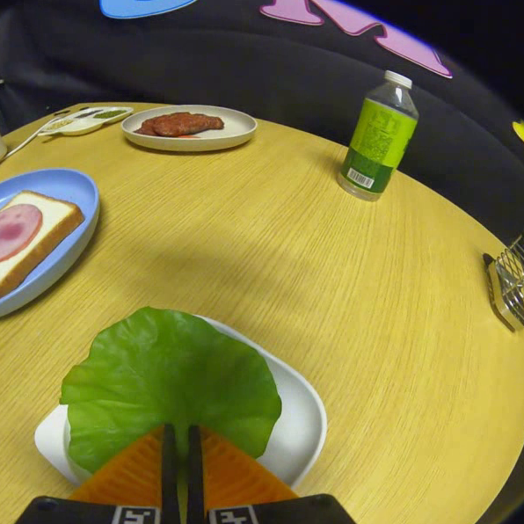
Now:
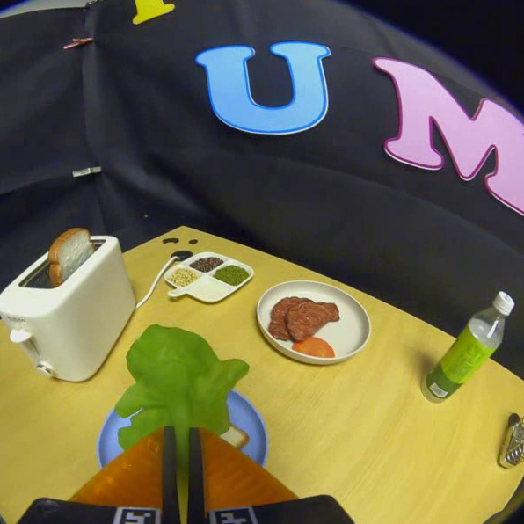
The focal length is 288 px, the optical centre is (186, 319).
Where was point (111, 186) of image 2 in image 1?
[13, 92]
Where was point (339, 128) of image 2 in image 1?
[215, 0]
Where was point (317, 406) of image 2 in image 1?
[186, 187]
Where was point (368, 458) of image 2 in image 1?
[269, 238]
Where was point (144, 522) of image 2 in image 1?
on the gripper
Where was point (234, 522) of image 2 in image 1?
on the gripper
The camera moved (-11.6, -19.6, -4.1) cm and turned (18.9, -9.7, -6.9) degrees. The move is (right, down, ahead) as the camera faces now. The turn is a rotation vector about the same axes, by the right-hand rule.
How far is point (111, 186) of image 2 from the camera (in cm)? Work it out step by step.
Same point in image 1: (13, 92)
Lens distortion: too large to triangulate
Depth ~ 95.6 cm
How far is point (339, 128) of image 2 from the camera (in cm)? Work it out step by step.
Same point in image 1: (215, 0)
Lens distortion: too large to triangulate
Depth ~ 36.9 cm
